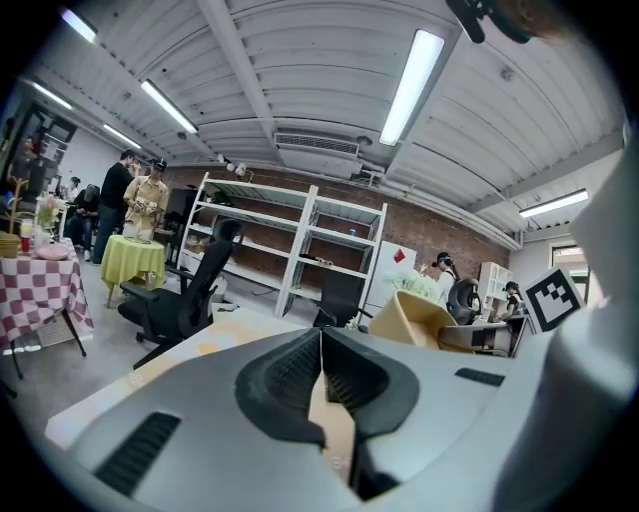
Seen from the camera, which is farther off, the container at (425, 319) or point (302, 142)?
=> Point (302, 142).
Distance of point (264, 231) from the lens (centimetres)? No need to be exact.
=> 255 centimetres.
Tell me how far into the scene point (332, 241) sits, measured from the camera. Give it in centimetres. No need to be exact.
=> 244 centimetres.
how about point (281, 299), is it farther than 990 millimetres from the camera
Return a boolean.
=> True
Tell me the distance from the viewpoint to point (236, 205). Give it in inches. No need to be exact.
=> 103 inches.
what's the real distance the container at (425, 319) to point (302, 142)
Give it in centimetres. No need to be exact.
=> 246 centimetres.
